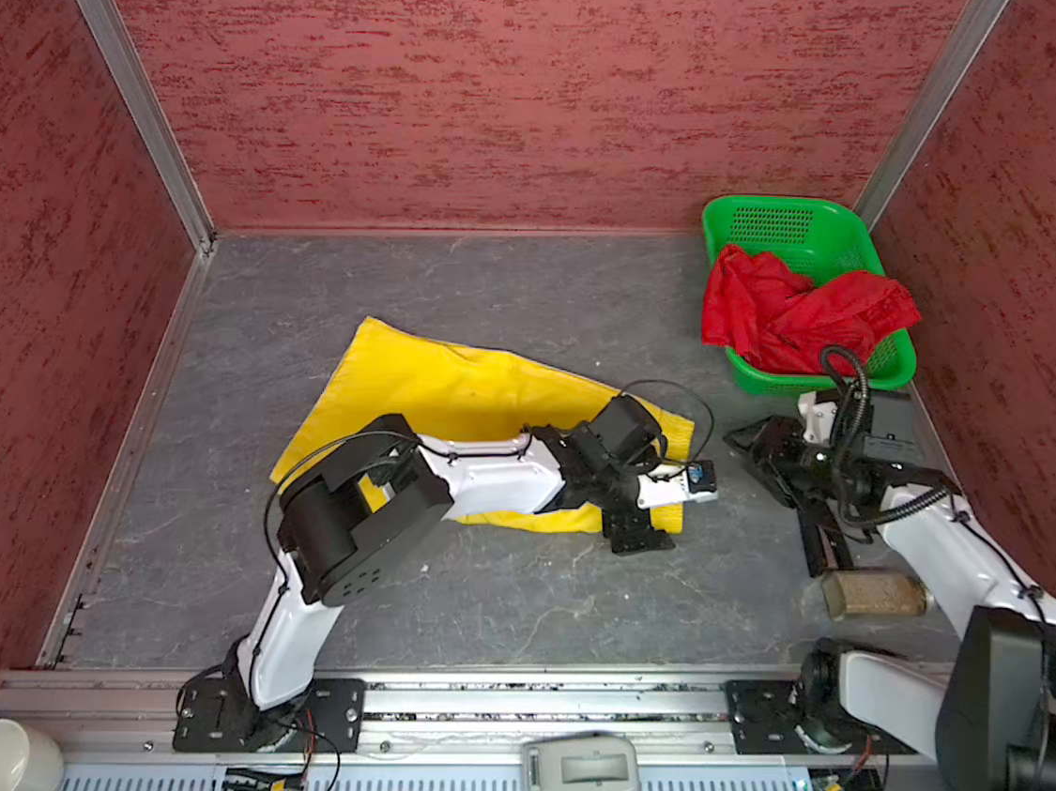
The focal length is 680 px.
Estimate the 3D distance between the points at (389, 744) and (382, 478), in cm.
38.2
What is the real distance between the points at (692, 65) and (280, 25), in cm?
59.8
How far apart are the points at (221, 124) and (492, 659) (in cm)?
88.3
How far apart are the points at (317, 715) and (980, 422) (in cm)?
94.3
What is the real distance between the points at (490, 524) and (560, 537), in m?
0.09
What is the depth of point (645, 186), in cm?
119.4
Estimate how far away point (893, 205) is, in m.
1.17
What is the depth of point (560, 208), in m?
1.22
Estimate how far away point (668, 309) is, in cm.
114.4
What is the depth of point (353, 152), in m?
1.13
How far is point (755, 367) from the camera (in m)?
0.95
